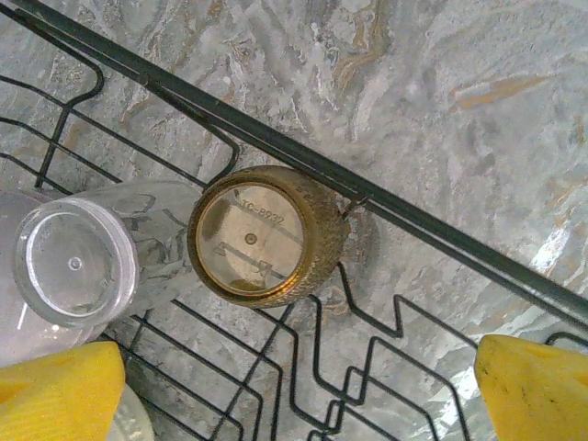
In three-dimensional space, how far apart are the spot at (94, 158) and the spot at (150, 184)? Answer: Approximately 7.1 cm.
In three-dimensional space, how far apart are the spot at (196, 23) and the spot at (149, 102)? Answer: Approximately 6.0 cm.
In three-dimensional space, how far apart are the spot at (47, 43) and the spot at (219, 182)? Answer: Approximately 21.7 cm.
Tell me the distance from the viewpoint to the spot at (219, 182). Answer: The depth is 13.4 cm.
